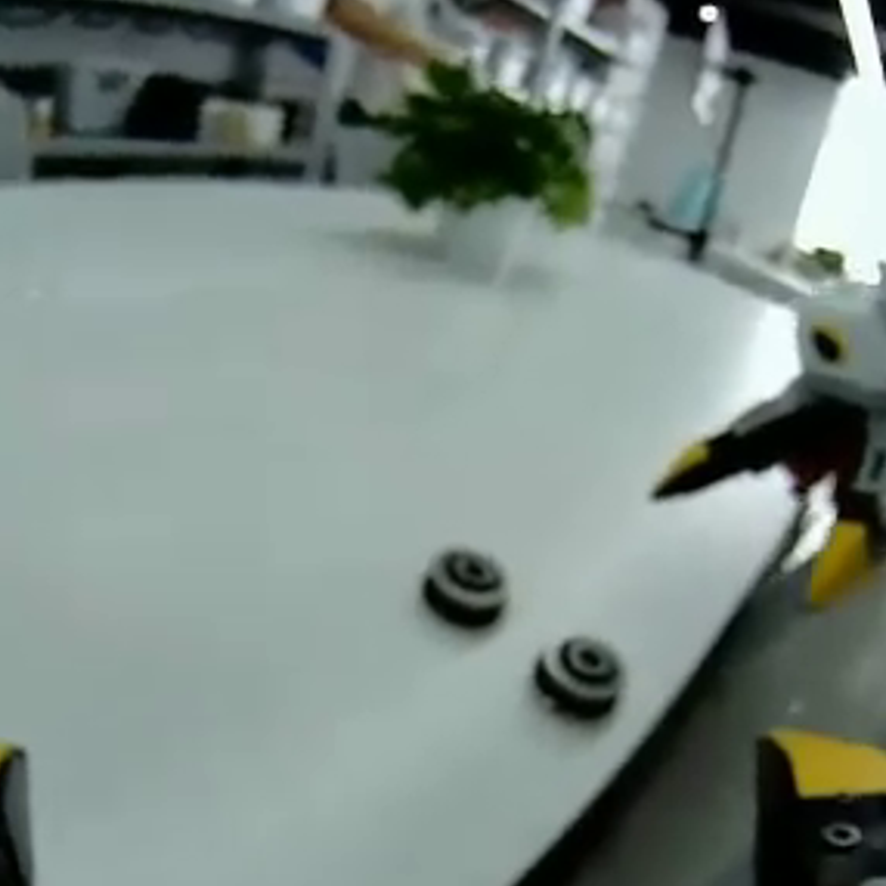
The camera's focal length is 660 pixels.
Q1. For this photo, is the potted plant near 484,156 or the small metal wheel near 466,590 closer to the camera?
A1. the small metal wheel

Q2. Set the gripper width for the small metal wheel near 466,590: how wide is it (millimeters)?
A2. 41 mm

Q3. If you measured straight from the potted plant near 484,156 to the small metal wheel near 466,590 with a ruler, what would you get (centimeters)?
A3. 74.3 cm

